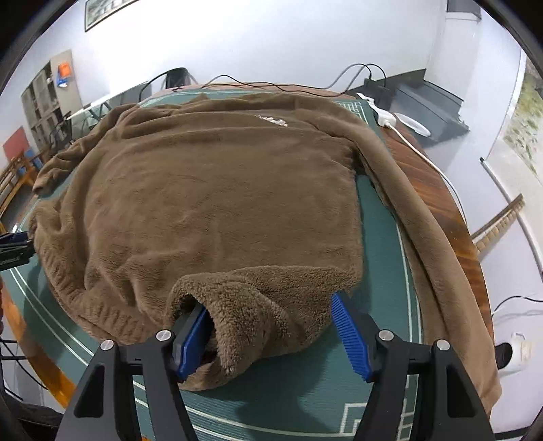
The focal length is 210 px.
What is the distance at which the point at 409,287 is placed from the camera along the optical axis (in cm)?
17.7

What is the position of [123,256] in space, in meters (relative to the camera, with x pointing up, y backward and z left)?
(-0.017, -0.164, 0.147)

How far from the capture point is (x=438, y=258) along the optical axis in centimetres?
15.0

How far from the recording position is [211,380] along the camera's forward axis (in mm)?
91

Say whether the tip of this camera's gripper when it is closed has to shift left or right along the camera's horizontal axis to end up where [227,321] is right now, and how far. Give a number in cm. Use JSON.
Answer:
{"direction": "left", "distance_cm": 2.2}

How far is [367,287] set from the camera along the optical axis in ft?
0.582

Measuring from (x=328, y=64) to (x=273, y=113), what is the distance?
5.759 ft

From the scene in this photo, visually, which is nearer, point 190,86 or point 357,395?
point 357,395

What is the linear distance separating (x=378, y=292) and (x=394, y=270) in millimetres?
36

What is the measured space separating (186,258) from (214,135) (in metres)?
0.216

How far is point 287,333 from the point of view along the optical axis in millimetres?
120

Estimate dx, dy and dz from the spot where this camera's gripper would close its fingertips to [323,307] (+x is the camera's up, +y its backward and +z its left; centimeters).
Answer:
(-1.2, -1.3, -3.4)

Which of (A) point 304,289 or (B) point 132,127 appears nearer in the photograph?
(A) point 304,289

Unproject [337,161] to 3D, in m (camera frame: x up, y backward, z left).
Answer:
(0.103, -0.256, -0.083)

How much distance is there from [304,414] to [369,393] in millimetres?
54

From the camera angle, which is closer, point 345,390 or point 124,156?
point 345,390

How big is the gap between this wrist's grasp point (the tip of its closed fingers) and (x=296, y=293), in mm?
17

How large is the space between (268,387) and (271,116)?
398mm

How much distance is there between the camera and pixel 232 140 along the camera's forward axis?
0.283 meters

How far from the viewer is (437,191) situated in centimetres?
29.0

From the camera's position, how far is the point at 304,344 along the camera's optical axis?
12.9 cm

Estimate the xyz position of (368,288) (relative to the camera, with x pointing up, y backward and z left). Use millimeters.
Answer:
(-45, -176, -87)

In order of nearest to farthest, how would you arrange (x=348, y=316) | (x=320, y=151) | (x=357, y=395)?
(x=348, y=316) → (x=357, y=395) → (x=320, y=151)

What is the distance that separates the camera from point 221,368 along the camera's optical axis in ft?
0.289

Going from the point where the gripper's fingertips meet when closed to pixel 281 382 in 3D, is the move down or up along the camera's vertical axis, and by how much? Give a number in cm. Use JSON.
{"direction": "down", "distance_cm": 6.9}

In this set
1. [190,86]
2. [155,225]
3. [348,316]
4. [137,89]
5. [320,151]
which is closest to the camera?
[348,316]

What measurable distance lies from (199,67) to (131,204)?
85.79 inches
